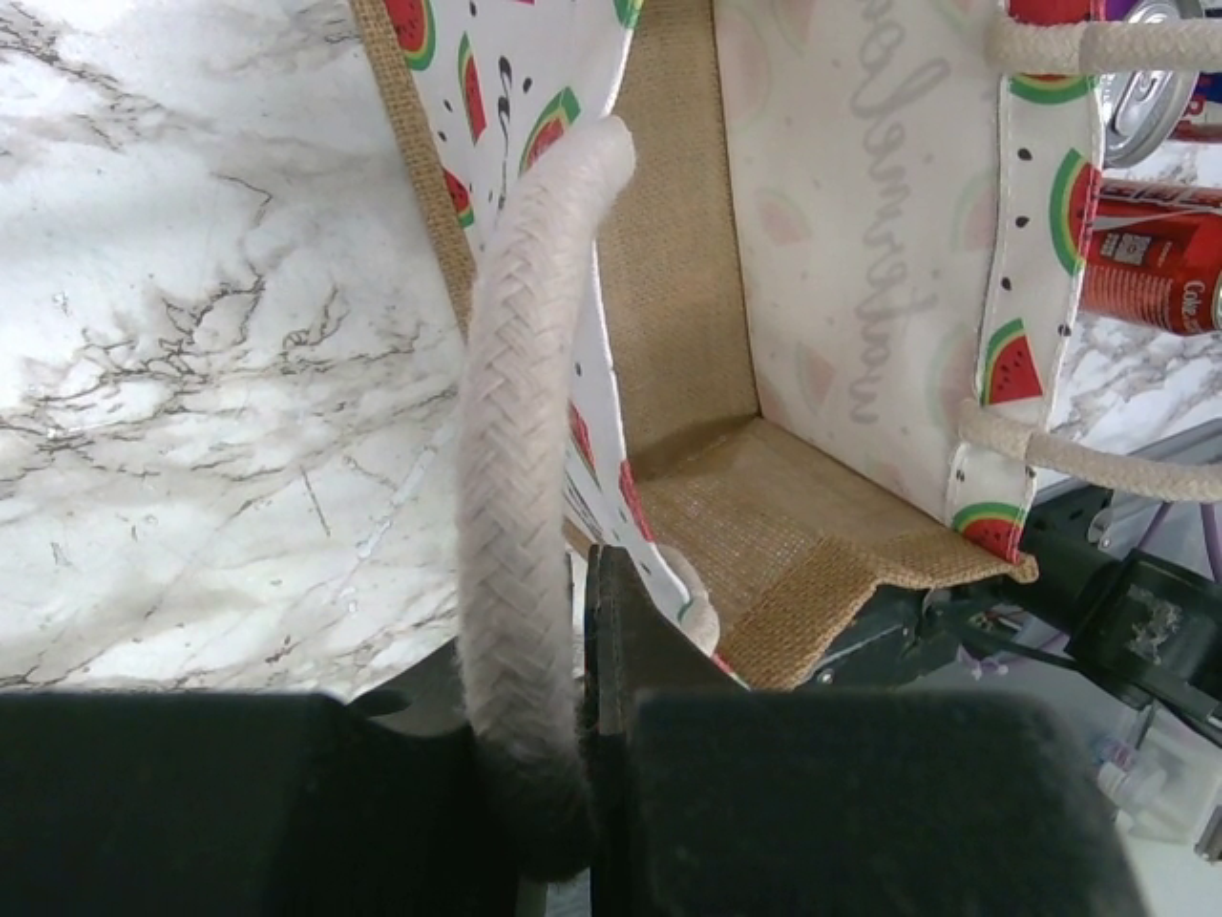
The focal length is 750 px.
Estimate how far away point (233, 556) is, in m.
0.280
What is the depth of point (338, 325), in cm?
26.5
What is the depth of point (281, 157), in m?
0.236
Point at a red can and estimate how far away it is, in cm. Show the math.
Pixel: (1156, 239)
Endpoints: (1150, 326), (1162, 183)
Size in pixels = sqrt((1162 - 1150)**2 + (326 - 183)**2) = 144 px
Physical size ~ 6.6 cm
Distance = focal length * physical size / size in pixels = 750 * 6.6 / 144 = 34.4 cm
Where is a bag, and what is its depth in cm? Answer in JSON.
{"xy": [829, 285], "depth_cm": 28.3}
